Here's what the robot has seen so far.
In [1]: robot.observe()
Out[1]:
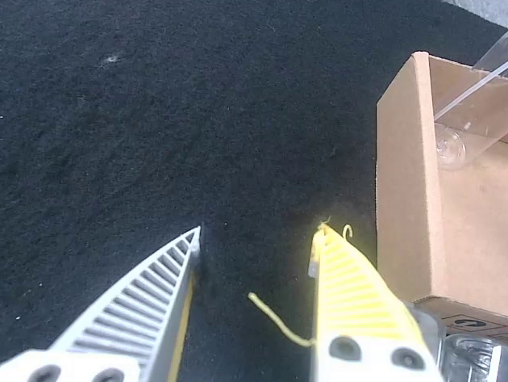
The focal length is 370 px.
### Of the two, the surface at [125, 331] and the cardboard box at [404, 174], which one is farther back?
The cardboard box at [404, 174] is the farther one.

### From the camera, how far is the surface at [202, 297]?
19.0 cm.

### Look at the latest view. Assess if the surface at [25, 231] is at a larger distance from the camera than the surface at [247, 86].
no

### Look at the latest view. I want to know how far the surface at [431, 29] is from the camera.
35.0 cm, roughly.

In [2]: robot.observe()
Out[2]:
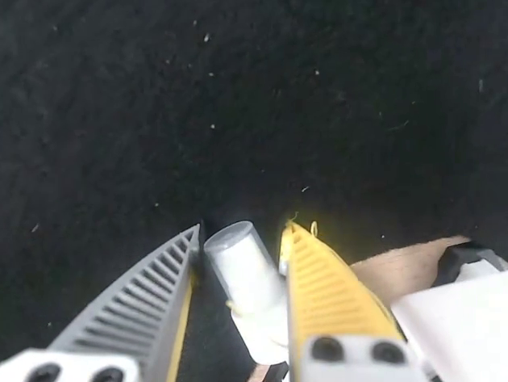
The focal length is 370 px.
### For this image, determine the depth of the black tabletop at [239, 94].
Somewhere near 11.5 cm.

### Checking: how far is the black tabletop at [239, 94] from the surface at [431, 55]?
Just about 6.3 cm.

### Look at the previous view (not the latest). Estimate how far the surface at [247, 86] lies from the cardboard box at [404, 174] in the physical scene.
Roughly 12.9 cm in a straight line.

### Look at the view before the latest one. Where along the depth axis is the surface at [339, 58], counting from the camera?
It's 30.4 cm away.

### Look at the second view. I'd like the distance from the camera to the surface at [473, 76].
12.2 cm, roughly.

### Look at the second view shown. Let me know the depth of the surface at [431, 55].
The camera is 11.8 cm from the surface at [431, 55].

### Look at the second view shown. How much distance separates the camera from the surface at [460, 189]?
The depth is 13.8 cm.

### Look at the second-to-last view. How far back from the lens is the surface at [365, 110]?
Depth: 27.8 cm.

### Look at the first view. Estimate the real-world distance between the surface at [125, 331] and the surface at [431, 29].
Around 37.8 cm.

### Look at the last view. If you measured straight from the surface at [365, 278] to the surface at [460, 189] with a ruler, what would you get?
Roughly 4.8 cm.

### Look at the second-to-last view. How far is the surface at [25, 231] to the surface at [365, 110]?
They're about 23.5 cm apart.

